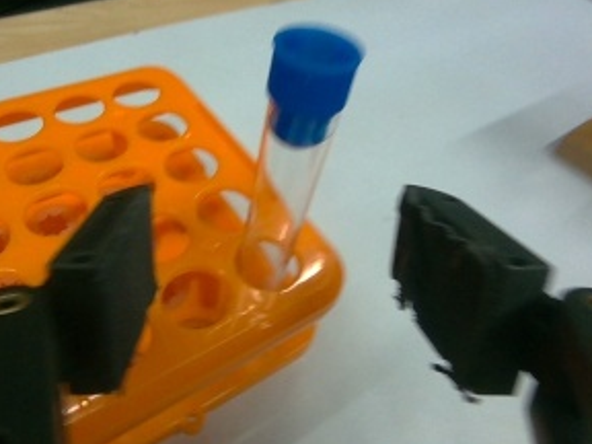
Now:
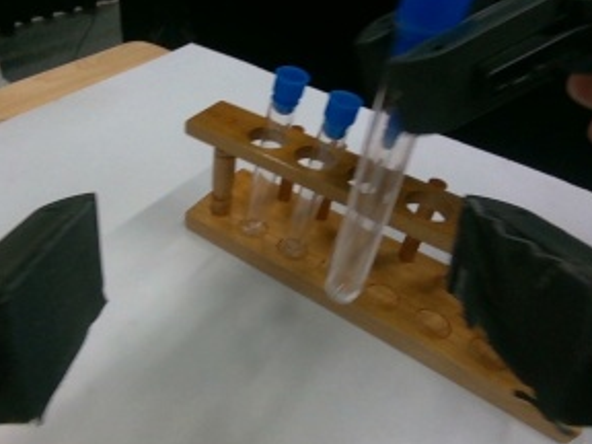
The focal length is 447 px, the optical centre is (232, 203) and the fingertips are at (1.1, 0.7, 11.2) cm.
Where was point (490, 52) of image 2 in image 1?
out of view
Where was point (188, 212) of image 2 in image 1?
[565, 138]
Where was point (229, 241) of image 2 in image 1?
out of view
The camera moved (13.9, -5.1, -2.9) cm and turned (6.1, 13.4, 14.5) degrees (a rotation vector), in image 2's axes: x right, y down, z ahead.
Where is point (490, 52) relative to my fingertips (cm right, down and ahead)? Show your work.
Match in image 1: out of view, so can't triangulate
Depth by eye ≈ 10.7 cm
Right of the camera = (x − centre x) × depth ÷ focal length = (490 − 232) × 10.7 ÷ 447 = 6.2 cm
Down from the camera = (y − centre y) × depth ÷ focal length = (52 − 203) × 10.7 ÷ 447 = -3.6 cm
Offset = (right, down, depth) − fingertips = (6.2, -3.6, 10.7) − (1.1, 0.7, 11.2) = (5.1, -4.3, -0.5) cm
If I closed now, would that point be between the fingertips? no
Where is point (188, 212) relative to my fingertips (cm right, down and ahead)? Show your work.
Match in image 1: (565, 138)
Lens distortion: small
Corrected for the turn = (565, 138) rotated by (-6.1, -13.4, -14.5) degrees = (405, 133)
Parallax in x = 405 − 188 = 217 px
Pixels from centre = 405 − 232 = 173 px
Depth = (focal length × move right − pixels from centre × move ahead) ÷ parallax = (447 × 13.9 − 173 × (-2.9)) ÷ 217 = (6213.3 − (-501.7)) ÷ 217 = 6715 ÷ 217 = 30.9 cm
Right of the camera = (x − centre x) × depth ÷ focal length = (188 − 232) × 30.9 ÷ 447 = -3.0 cm
Down from the camera = (y − centre y) × depth ÷ focal length = (212 − 203) × 30.9 ÷ 447 = 0.6 cm
Offset = (right, down, depth) − fingertips = (-3.0, 0.6, 30.9) − (1.1, 0.7, 11.2) = (-4.1, -0.1, 19.7) cm
If I closed now, would that point be between the fingertips? no
